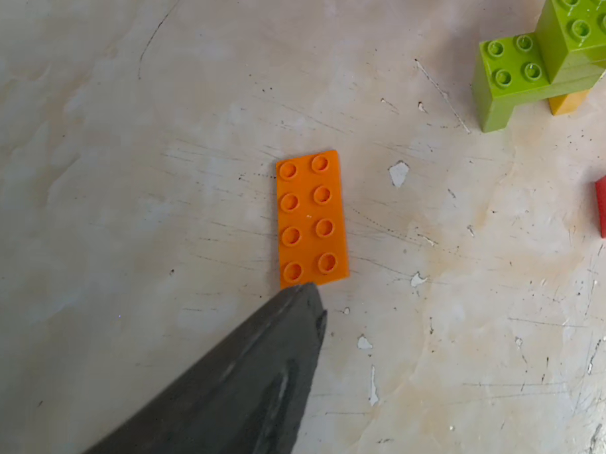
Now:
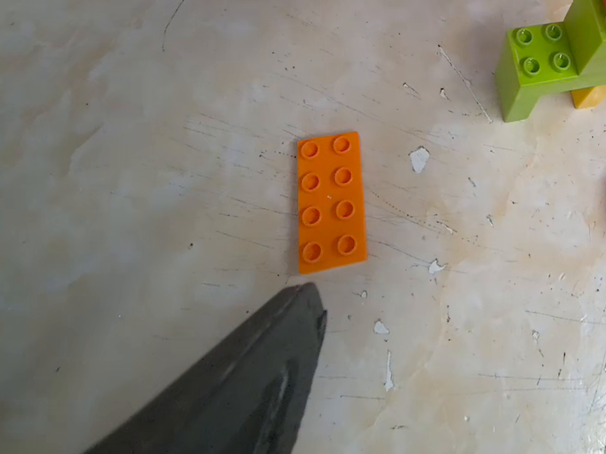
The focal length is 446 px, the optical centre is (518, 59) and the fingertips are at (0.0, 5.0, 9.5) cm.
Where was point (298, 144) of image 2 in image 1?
[277, 165]
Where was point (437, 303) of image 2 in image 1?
[420, 316]
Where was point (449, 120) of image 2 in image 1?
[428, 133]
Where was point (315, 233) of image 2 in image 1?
[295, 253]
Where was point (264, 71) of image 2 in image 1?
[242, 94]
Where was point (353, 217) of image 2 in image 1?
[333, 234]
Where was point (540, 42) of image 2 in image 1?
[511, 54]
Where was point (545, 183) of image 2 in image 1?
[525, 190]
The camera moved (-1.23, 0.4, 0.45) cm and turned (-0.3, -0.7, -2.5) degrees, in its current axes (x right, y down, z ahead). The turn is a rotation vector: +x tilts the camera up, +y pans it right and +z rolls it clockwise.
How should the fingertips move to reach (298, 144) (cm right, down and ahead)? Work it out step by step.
Match in image 1: (277, 165)
Lens distortion: small
Corrected for the turn = (277, 165) rotated by (0.3, 0.7, 2.5) degrees = (280, 151)
Parallax in x = 280 - 298 = -18 px
Pixels from centre = 280 - 518 = -238 px
Depth = (focal length * move right - pixels from centre * move ahead) / parallax = (446 * (-1.23) - (-238) * 0.45) / (-18) = (-548.58 - (-107.1)) / (-18) = -441.48 / (-18) = 24.5 cm
Right of the camera ≈ -12.1 cm
Down from the camera ≈ 4.4 cm
Offset = (right, down, depth) - fingertips = (-12.1, 4.4, 24.5) - (0.0, 5.0, 9.5) = (-12.1, -0.6, 15.0) cm
Would the fingertips close on that exact spot? no
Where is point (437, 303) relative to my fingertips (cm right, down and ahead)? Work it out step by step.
Match in image 1: (420, 316)
Lens distortion: small
Corrected for the turn = (420, 316) rotated by (0.3, 0.7, 2.5) degrees = (415, 308)
Parallax in x = 415 - 437 = -22 px
Pixels from centre = 415 - 518 = -103 px
Depth = (focal length * move right - pixels from centre * move ahead) / parallax = (446 * (-1.23) - (-103) * 0.45) / (-22) = (-548.58 - (-46.35)) / (-22) = -502.23 / (-22) = 22.8 cm
Right of the camera ≈ -4.2 cm
Down from the camera ≈ 11.7 cm
Offset = (right, down, depth) - fingertips = (-4.2, 11.7, 22.8) - (0.0, 5.0, 9.5) = (-4.2, 6.7, 13.3) cm
Would the fingertips close on that exact spot? no
